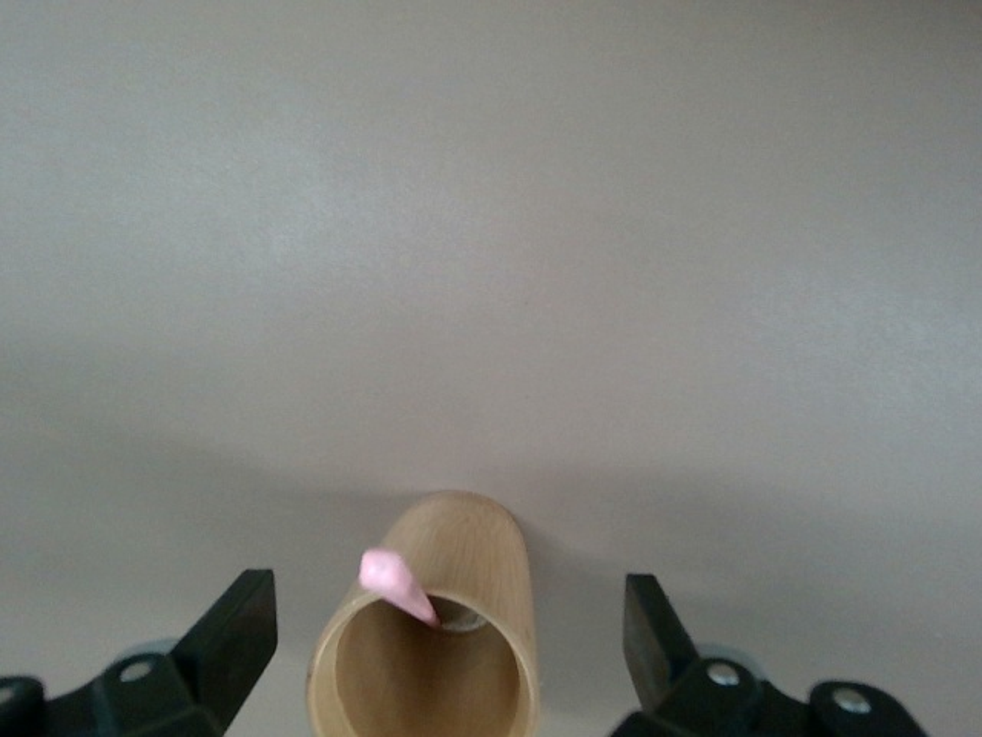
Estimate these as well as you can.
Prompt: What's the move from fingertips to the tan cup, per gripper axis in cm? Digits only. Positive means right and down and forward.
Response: -3.3, +7.9, +7.7

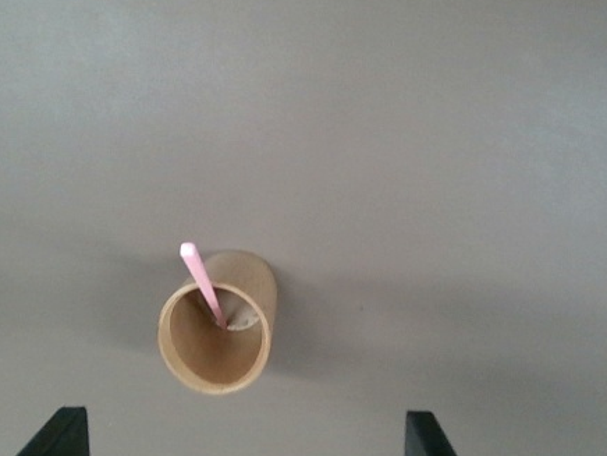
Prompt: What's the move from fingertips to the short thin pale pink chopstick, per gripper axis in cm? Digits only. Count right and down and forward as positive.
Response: -4.1, -3.0, +13.6

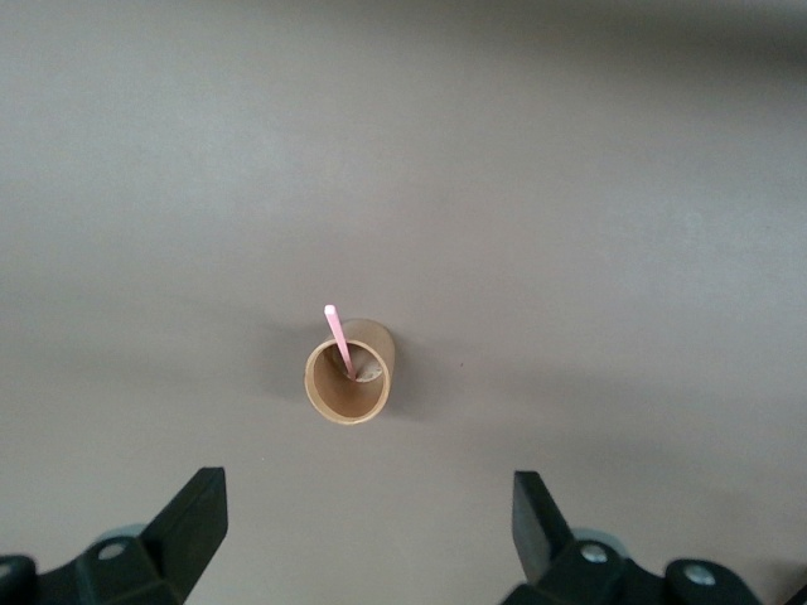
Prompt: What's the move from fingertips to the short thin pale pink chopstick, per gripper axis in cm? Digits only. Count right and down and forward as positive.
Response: -4.3, -2.8, +20.6

